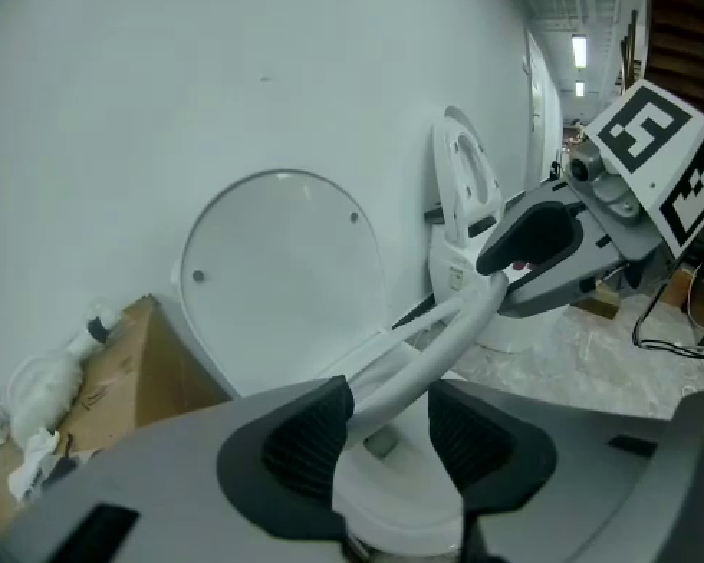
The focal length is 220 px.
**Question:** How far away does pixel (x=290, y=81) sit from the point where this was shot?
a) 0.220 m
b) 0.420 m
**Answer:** b

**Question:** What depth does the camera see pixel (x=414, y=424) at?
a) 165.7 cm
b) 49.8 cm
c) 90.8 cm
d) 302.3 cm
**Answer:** b

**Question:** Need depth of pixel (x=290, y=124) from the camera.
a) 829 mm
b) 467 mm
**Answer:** b

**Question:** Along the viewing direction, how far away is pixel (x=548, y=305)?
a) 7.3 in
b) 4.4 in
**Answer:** b

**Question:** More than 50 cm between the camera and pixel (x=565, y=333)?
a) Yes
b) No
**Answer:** a

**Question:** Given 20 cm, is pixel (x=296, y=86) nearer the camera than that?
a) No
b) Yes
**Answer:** a

